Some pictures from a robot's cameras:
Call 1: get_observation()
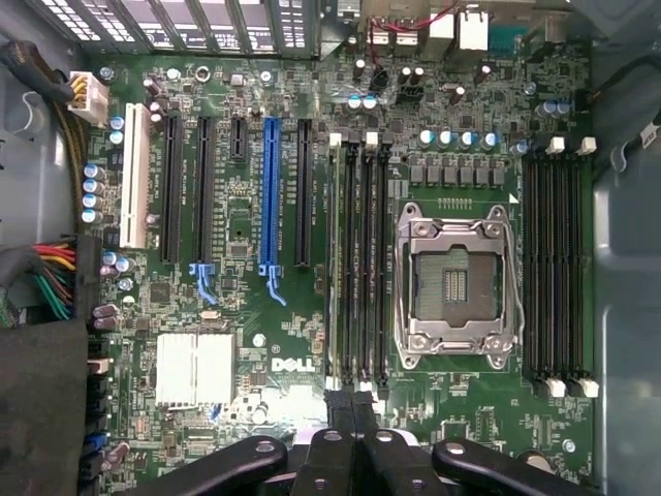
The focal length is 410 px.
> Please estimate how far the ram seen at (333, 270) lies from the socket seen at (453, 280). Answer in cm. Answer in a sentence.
A straight line from the ram seen at (333, 270) to the socket seen at (453, 280) would be 7.6 centimetres long.
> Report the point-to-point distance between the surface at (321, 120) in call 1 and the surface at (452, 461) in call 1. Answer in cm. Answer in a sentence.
The real-world distance between the surface at (321, 120) in call 1 and the surface at (452, 461) in call 1 is approximately 21.5 centimetres.
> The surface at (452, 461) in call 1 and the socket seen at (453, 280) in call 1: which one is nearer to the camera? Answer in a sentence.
Between the surface at (452, 461) in call 1 and the socket seen at (453, 280) in call 1, the one closer to the camera is the surface at (452, 461) in call 1.
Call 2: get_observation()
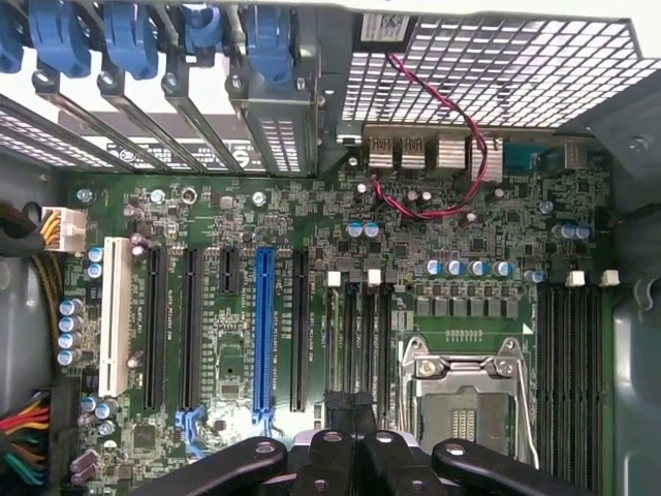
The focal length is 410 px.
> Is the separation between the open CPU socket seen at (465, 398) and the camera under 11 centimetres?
No
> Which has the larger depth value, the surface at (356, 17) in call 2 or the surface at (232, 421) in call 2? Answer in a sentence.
Between the surface at (356, 17) in call 2 and the surface at (232, 421) in call 2, the greater distance from the camera belongs to the surface at (232, 421) in call 2.
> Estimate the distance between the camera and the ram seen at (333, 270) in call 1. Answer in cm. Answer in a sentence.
The distance from the camera to the ram seen at (333, 270) in call 1 is 25.3 centimetres.
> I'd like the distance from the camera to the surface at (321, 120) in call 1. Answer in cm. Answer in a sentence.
The distance from the camera to the surface at (321, 120) in call 1 is 25.8 centimetres.
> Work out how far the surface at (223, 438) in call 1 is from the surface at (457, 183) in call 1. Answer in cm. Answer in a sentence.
As the crow flies, the surface at (223, 438) in call 1 to the surface at (457, 183) in call 1 is 21.5 centimetres.
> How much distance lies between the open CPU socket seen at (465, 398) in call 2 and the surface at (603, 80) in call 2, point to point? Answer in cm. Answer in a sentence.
In the real scene, the open CPU socket seen at (465, 398) in call 2 and the surface at (603, 80) in call 2 are separated by 17.2 centimetres, point to point.
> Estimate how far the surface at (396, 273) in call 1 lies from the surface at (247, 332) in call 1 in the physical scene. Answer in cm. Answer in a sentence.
The surface at (396, 273) in call 1 lies at a distance from the surface at (247, 332) in call 1 of about 9.8 centimetres.
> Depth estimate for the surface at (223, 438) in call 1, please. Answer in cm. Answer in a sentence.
In camera coordinates, the surface at (223, 438) in call 1 has a depth of 24.7 centimetres.
